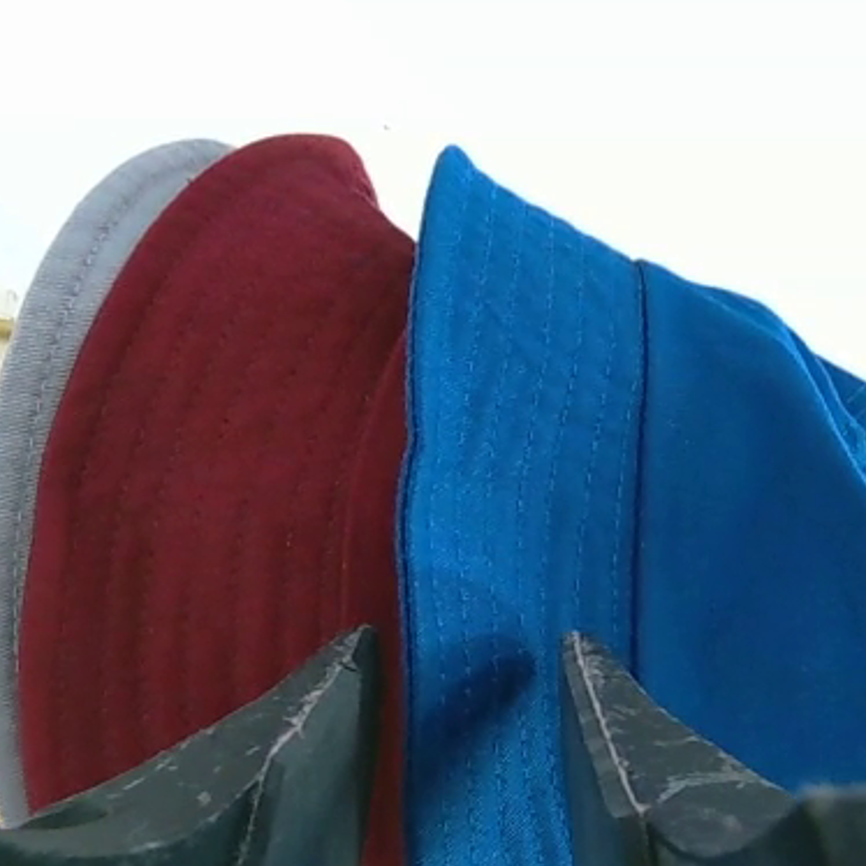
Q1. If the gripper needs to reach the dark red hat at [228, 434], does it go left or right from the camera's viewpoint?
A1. left

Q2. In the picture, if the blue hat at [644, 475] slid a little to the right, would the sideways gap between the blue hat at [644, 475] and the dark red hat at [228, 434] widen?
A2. yes

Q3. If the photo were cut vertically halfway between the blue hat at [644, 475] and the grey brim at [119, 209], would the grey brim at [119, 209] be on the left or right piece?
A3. left

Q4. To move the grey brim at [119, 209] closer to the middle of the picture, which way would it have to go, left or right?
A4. right

